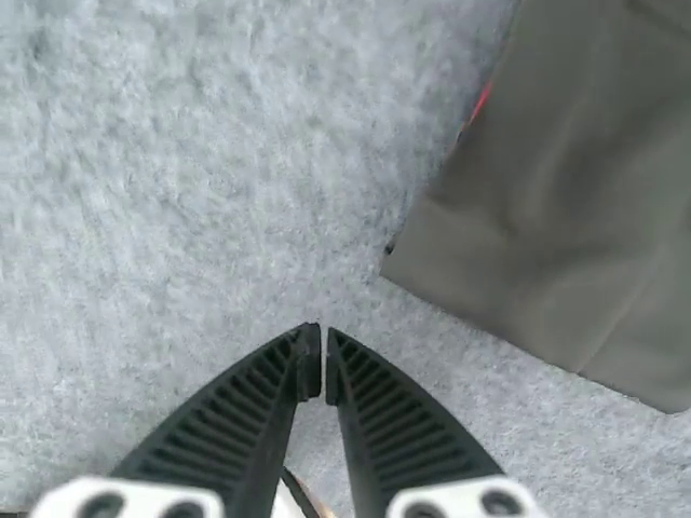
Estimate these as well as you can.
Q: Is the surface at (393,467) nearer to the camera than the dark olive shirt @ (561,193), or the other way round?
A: The surface at (393,467).
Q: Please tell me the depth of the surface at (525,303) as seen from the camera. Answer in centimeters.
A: 22.2 centimeters.
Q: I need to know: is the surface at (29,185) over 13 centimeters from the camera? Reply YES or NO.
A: YES.
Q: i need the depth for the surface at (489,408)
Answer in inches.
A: 10.8 inches.
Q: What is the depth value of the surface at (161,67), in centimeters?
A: 21.5 centimeters.
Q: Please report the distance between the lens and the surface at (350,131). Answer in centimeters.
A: 22.6 centimeters.
